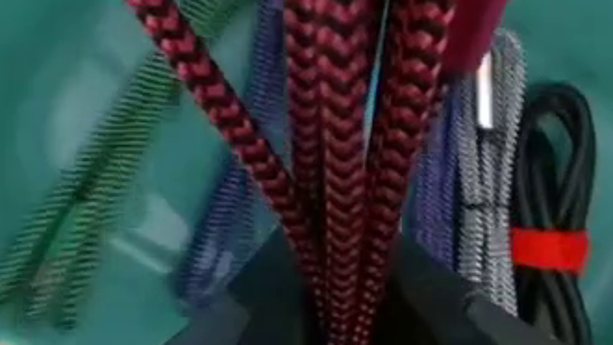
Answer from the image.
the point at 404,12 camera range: 6 cm.
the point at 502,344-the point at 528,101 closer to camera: The point at 502,344.
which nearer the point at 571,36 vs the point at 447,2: The point at 447,2.
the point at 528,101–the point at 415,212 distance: 6 cm.
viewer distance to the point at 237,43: 22 cm.
